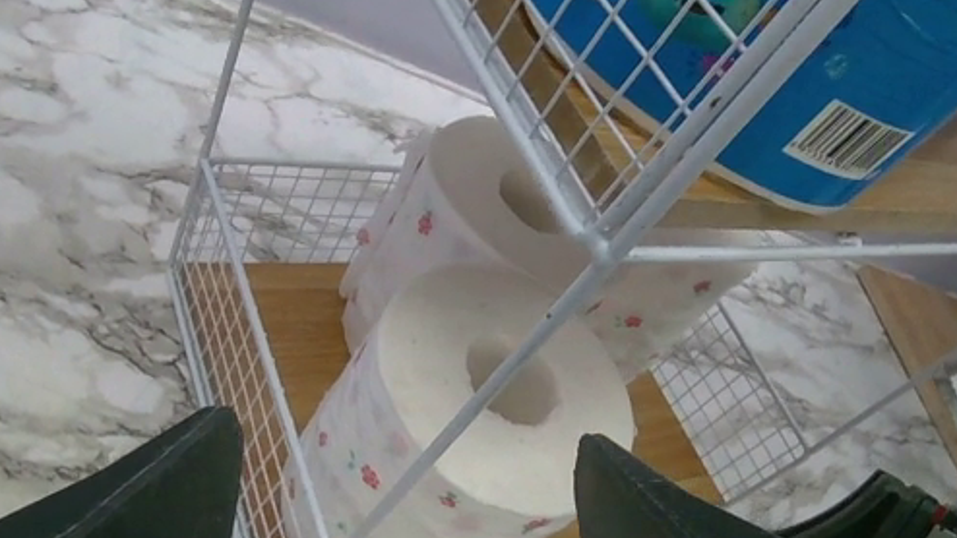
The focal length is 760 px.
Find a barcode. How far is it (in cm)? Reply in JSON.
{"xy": [861, 138], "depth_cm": 15.0}
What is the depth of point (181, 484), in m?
0.110
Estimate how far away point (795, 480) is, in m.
0.532
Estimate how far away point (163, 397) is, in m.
0.356
